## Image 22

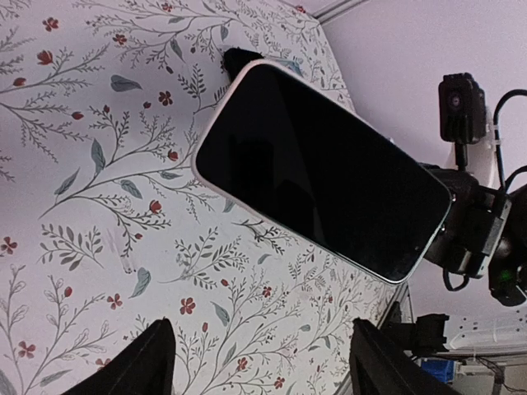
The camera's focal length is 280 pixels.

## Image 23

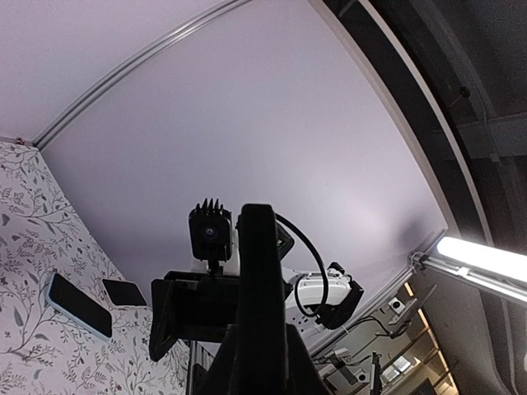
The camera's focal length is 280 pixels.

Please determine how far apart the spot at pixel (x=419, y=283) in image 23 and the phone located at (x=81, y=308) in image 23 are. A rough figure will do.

2.43 m

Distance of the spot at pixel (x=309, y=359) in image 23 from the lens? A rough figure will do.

0.07 m

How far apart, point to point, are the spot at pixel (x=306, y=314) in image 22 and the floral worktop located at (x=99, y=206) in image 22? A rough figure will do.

0.29 m

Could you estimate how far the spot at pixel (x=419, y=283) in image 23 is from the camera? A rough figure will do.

2.07 m

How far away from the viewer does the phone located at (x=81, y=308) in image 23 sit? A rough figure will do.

0.40 m

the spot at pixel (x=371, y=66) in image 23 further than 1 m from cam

Yes

